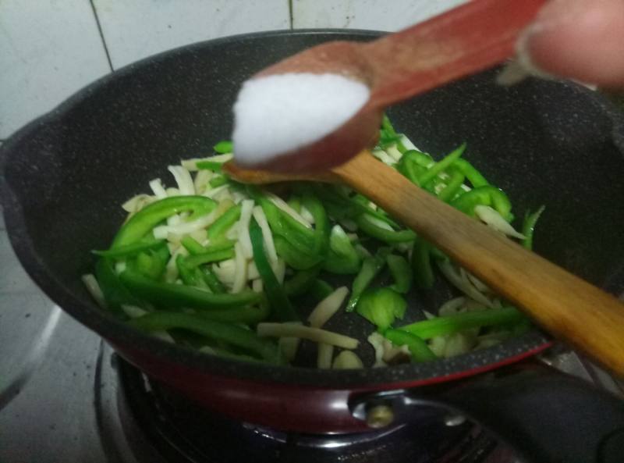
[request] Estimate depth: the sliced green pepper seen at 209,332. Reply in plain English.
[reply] The range from the camera to the sliced green pepper seen at 209,332 is 0.372 m.
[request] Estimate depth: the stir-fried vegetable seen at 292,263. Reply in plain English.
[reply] The range from the camera to the stir-fried vegetable seen at 292,263 is 0.420 m.
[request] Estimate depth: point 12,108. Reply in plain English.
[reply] The range from the camera to point 12,108 is 0.468 m.
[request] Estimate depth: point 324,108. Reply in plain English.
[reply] The range from the camera to point 324,108 is 0.281 m.
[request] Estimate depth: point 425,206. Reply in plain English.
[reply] The range from the camera to point 425,206 is 0.384 m.
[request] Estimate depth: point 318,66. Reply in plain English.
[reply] The range from the camera to point 318,66 is 0.288 m.
